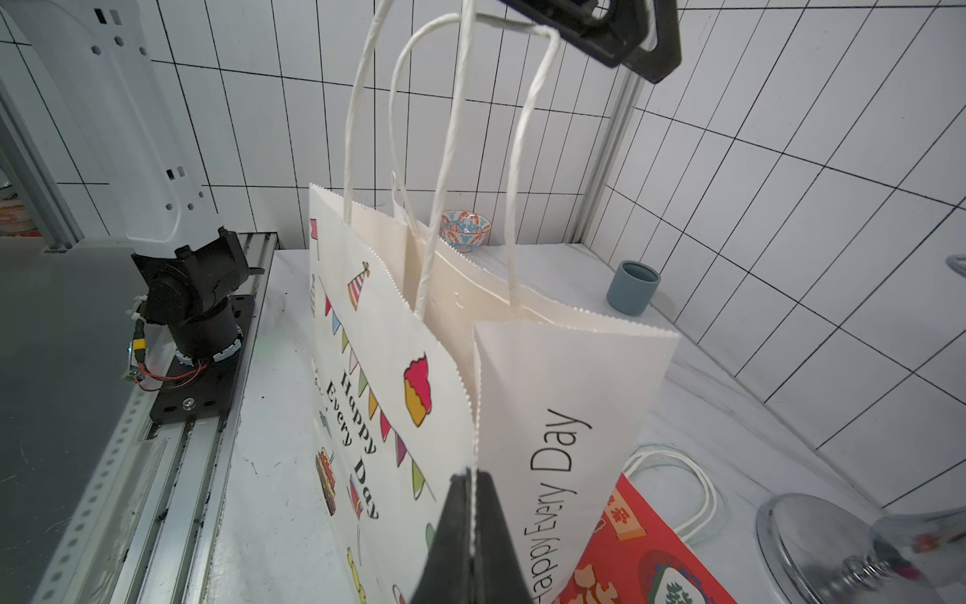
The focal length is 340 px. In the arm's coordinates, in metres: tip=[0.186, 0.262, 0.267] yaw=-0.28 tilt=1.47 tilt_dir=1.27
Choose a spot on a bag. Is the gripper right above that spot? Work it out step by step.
Bag: at (538, 413)
Spot straight below the gripper: below the image
Offset right in the image: about 0.025 m
Offset up in the image: about 0.030 m
Image right, in the arm's axes = (cos(yaw), sin(yaw)) = (cos(-0.28), sin(-0.28)) = (0.961, -0.276)
Image up, in the arm's axes = (-sin(yaw), cos(yaw)) = (0.276, 0.961)
Move = offset right * image right + offset up * image up = 0.025 * (0.961, -0.276) + 0.030 * (0.276, 0.961) = (0.032, 0.022) m
Target = tip + move = (0.186, 0.262) + (0.032, 0.022) = (0.218, 0.284) m
Length of the move = sqrt(0.032^2 + 0.022^2) = 0.039 m
Lined up (within 0.02 m)? 0.039 >= 0.02, so no
